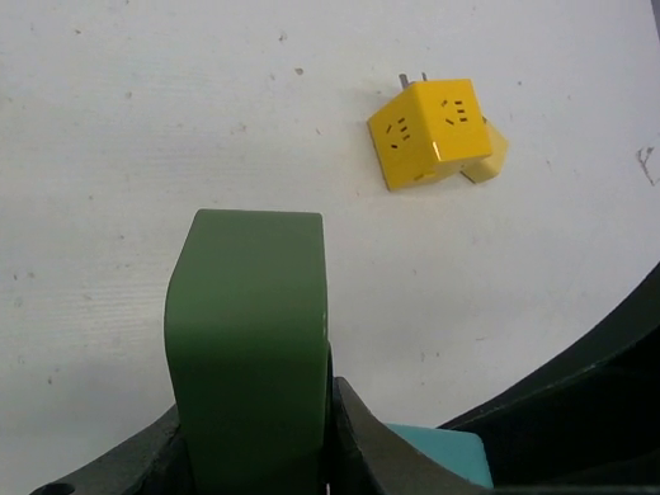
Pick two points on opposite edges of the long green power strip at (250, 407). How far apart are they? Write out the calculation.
Real span ≈ 2.7 cm
Edge pixels: (178, 407), (325, 407)
Apparent span = 325 − 178 = 147 px
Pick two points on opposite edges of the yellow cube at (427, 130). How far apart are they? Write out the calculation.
Real span ≈ 7.8 cm
Edge pixels: (376, 148), (480, 113)
Apparent span = √((480 − 376)² + (148 − 113)²) = 110 px
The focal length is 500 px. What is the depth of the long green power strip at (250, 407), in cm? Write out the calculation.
Depth = focal length × real span ÷ apparent span = 500 × 2.7 ÷ 147 = 9.2 cm
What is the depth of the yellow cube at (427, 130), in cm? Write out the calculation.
Depth = focal length × real span ÷ apparent span = 500 × 7.8 ÷ 110 = 35.5 cm
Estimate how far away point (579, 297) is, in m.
0.474
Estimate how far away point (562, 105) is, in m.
0.507
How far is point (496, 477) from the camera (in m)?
0.140
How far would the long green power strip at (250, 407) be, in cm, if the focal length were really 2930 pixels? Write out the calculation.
Depth = focal length × real span ÷ apparent span = 2930 × 2.7 ÷ 147 = 53.8 cm
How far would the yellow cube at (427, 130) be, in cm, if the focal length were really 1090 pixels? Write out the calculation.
Depth = focal length × real span ÷ apparent span = 1090 × 7.8 ÷ 110 = 77.3 cm
